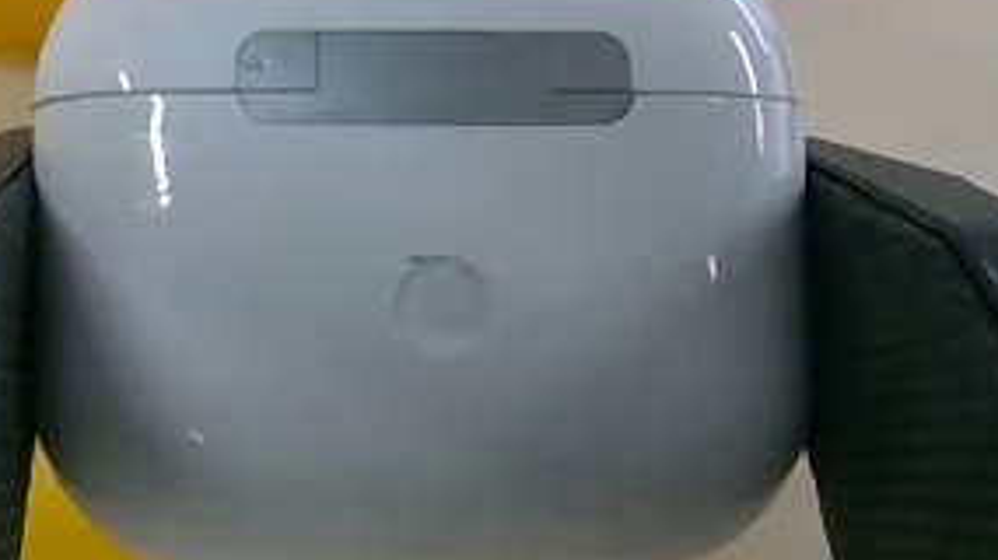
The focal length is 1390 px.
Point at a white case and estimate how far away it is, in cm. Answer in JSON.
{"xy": [421, 194], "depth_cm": 8.6}
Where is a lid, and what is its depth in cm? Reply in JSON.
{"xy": [491, 19], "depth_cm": 8.6}
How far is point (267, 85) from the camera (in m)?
0.086
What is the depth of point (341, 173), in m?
0.086
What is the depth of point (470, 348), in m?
0.086
